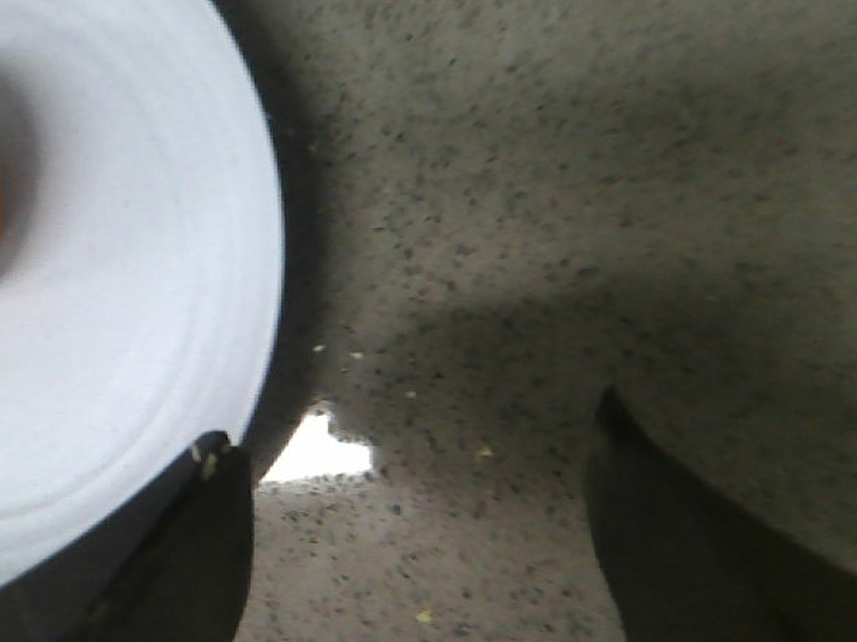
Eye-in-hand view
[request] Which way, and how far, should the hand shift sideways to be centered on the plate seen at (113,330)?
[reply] left 9 centimeters
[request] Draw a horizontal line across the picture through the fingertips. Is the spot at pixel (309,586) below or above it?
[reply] below
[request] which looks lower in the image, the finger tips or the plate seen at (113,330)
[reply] the finger tips
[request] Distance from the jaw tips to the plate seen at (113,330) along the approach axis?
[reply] 9 centimeters
